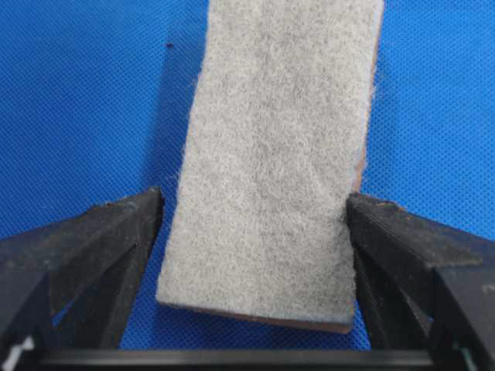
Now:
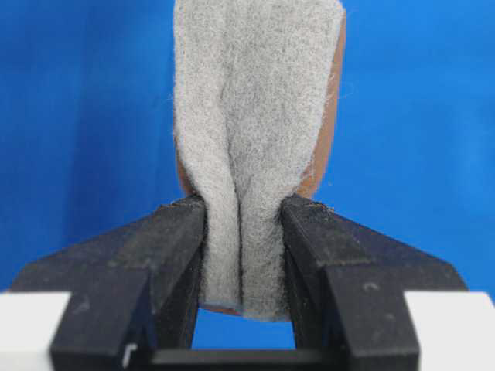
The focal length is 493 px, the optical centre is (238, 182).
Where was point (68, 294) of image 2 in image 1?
moved
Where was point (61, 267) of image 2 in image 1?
on the gripper
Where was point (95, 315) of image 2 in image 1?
on the gripper
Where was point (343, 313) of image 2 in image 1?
on the gripper
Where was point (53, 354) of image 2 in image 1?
on the gripper
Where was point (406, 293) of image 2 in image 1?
moved
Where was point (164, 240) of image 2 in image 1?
on the gripper
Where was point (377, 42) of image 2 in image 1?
out of view
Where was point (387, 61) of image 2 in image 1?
out of view
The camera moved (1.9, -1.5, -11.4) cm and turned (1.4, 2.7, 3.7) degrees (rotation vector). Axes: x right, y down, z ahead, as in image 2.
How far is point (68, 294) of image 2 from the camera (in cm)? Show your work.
Match in image 1: it moved, so can't triangulate
Estimated depth: about 9.2 cm
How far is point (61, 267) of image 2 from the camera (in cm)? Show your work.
Match in image 1: it moves with the camera, so can't triangulate
Estimated depth: about 9.4 cm
